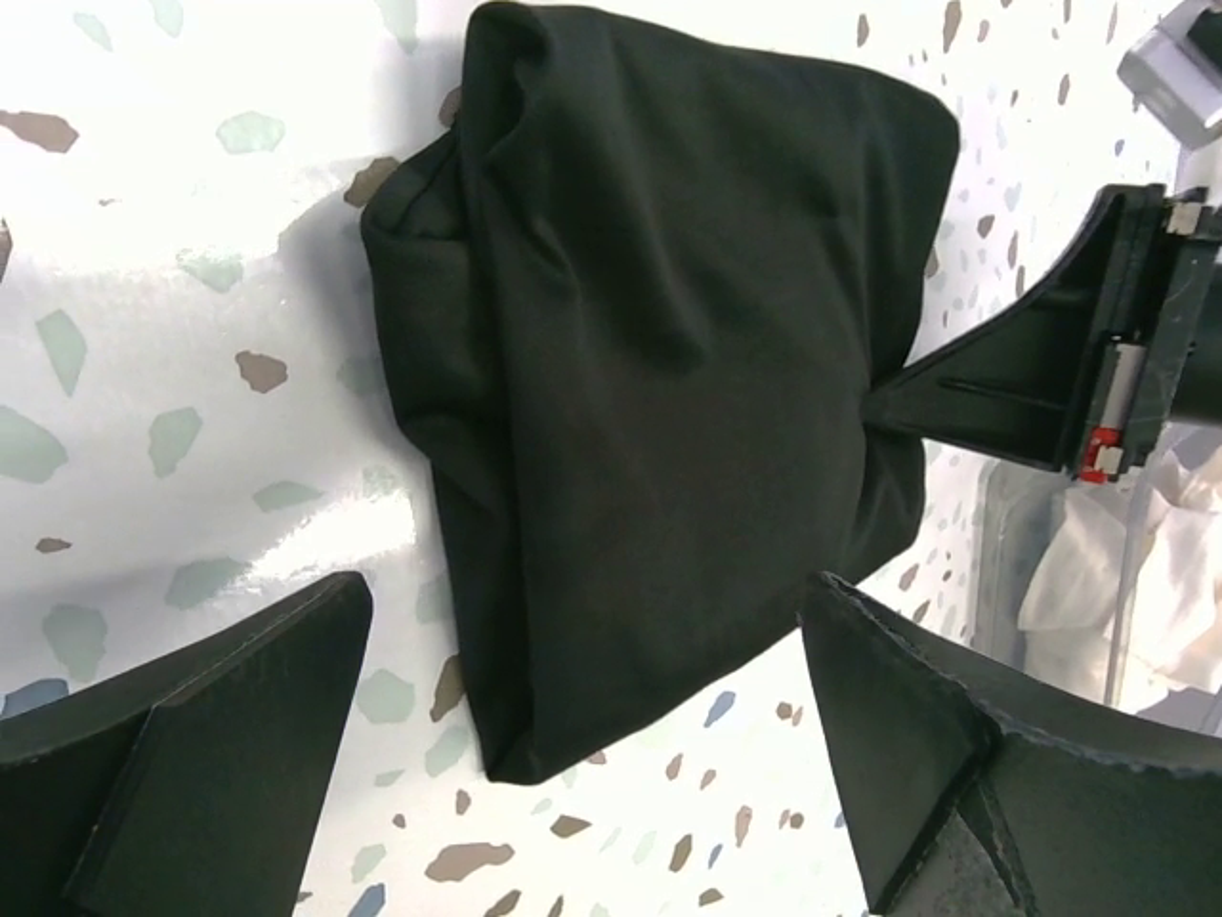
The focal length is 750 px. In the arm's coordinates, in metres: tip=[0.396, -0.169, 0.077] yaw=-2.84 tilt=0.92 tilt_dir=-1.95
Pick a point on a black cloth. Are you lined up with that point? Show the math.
Black cloth: pixel (652, 262)
Where the gripper would land if lowered vertically: (448, 530)
Error right in the picture ≈ 0.044 m
Error up in the picture ≈ 0.067 m
Picture right, in the arm's axes = (cos(yaw), sin(yaw)) = (cos(-2.84), sin(-2.84)) = (-0.955, -0.297)
Picture up, in the arm's axes = (-sin(yaw), cos(yaw)) = (0.297, -0.955)
Move = error right · picture right + error up · picture up = 0.044 · (-0.955, -0.297) + 0.067 · (0.297, -0.955) = (-0.022, -0.077) m
Goal = tip + move = (0.396, -0.169) + (-0.022, -0.077) = (0.374, -0.246) m
Length of the move = √((-0.022)² + (-0.077)²) = 0.080 m
Lined up (within 0.02 m)? 0.080 ≥ 0.02, so no
